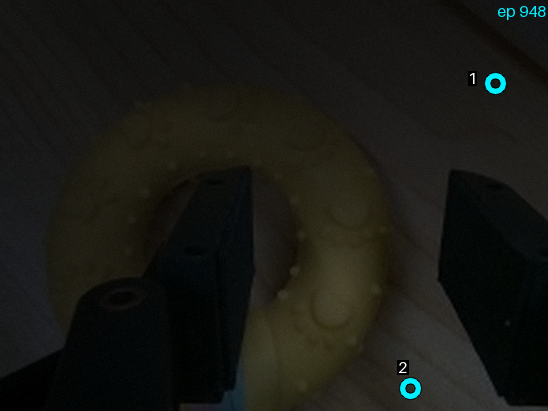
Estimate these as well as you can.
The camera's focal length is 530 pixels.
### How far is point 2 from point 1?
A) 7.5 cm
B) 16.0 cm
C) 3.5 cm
A

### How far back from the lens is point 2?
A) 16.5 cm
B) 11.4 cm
B

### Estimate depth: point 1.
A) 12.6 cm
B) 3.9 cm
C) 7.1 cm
A

